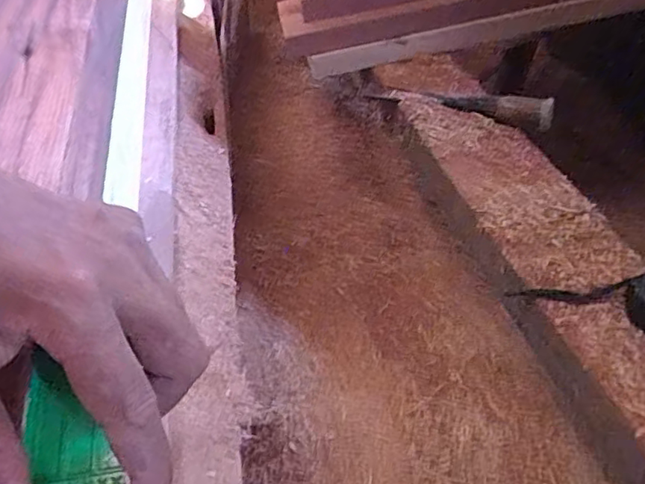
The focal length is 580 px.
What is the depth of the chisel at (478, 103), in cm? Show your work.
Endpoints: (364, 95), (554, 108)
Actual size: about 24.6 cm
Size in pixels = sqrt((554 - 364)^2 + (108 - 95)^2) = 190 px
Depth = focal length * actual size / size in pixels = 580 * 24.6 / 190 = 75.1 cm
